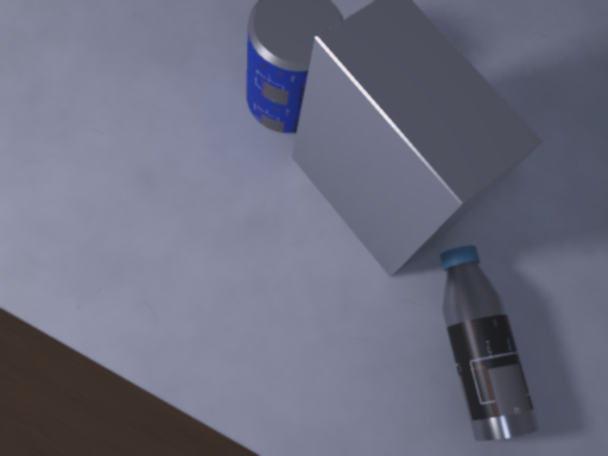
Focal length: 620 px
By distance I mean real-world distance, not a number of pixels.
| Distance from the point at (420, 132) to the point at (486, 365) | 7.7 inches |
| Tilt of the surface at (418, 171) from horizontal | 90 degrees |
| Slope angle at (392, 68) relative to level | 0 degrees |
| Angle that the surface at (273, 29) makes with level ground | 0 degrees |
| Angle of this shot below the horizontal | 71 degrees |
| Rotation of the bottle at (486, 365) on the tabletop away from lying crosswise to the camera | 79 degrees |
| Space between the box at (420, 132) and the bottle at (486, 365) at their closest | 0.4 inches |
